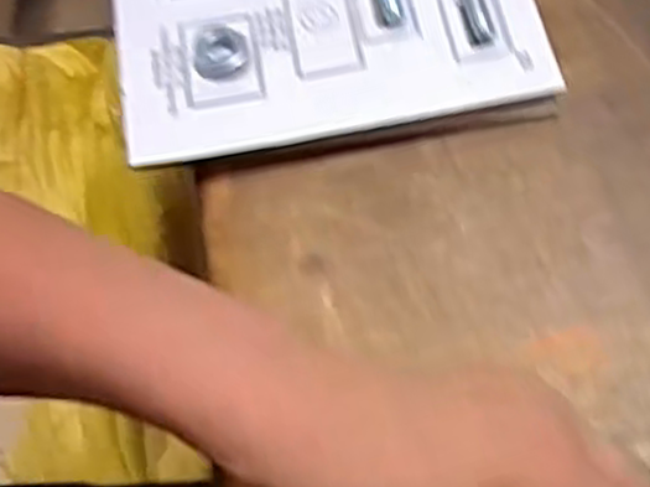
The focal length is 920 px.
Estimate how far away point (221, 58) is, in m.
0.406
